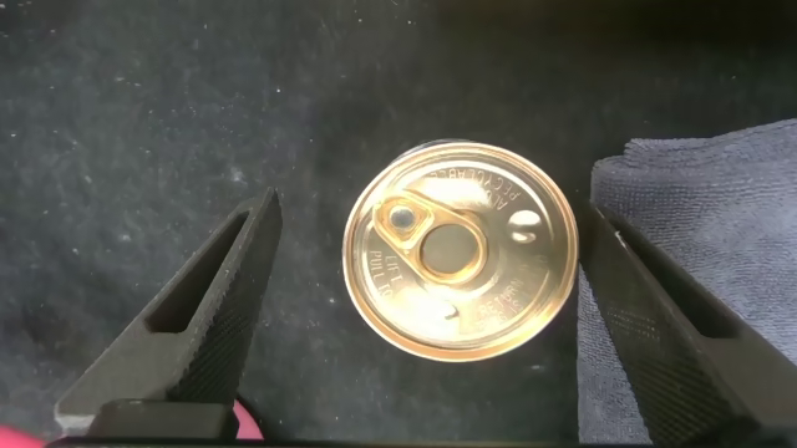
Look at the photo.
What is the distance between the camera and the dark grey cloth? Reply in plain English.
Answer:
11.9cm, roughly.
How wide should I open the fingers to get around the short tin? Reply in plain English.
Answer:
roughly 6.5cm
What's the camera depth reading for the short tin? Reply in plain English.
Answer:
Looks like 11.3cm.
